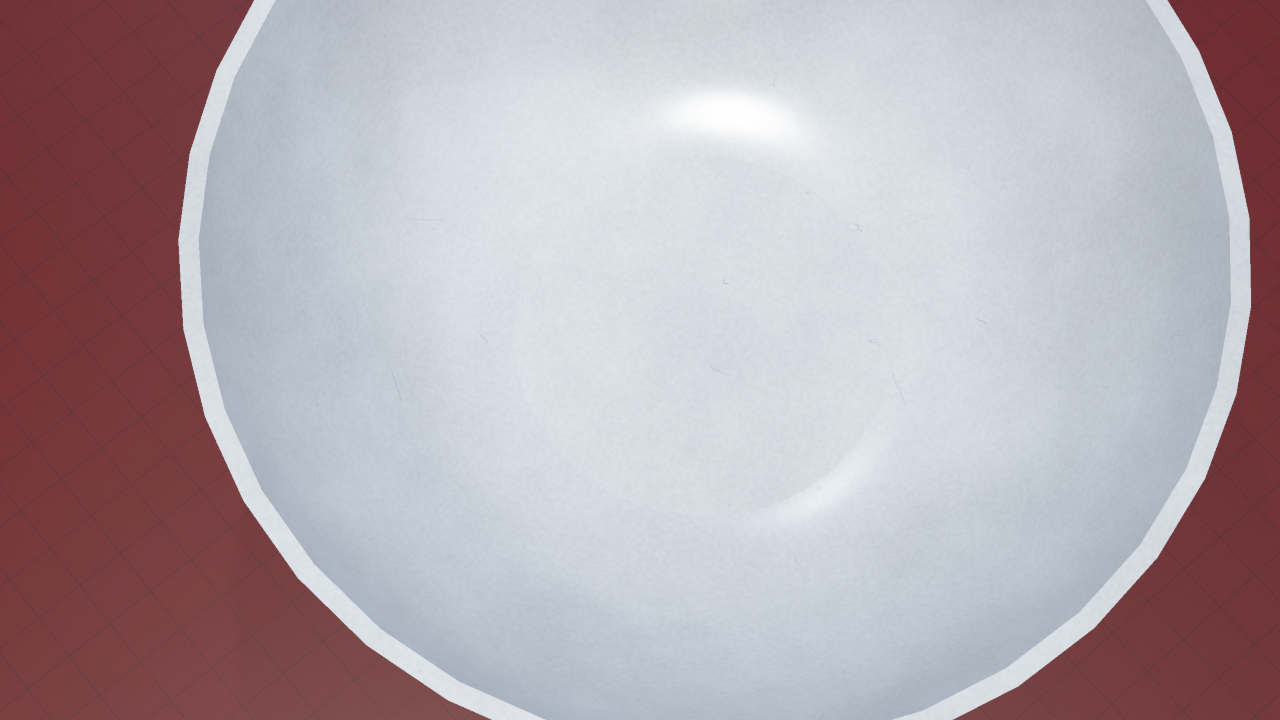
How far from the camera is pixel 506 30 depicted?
37.6 centimetres

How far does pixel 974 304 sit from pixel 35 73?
0.172 metres

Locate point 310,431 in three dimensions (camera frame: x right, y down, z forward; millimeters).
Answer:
(-52, 11, 344)

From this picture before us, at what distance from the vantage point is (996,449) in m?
0.362

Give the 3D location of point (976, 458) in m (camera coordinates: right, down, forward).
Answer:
(0.056, 0.016, 0.363)

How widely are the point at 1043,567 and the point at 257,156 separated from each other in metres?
0.138

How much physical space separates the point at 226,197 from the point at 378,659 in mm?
82

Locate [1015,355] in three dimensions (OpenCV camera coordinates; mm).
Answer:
(63, -1, 367)

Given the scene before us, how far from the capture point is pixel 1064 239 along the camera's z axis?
36.4 centimetres

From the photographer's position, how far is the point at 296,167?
13.92 inches

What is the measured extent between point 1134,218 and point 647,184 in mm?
85

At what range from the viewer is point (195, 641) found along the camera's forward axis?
36.5 cm

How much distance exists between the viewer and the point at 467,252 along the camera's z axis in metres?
0.379

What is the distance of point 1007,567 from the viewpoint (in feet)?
1.121

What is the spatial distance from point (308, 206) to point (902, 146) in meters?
0.103

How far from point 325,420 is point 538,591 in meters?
0.044

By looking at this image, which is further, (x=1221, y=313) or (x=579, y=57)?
(x=579, y=57)

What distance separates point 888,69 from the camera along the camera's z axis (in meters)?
0.380

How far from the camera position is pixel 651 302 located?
1.242 feet

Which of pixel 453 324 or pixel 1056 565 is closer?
pixel 1056 565
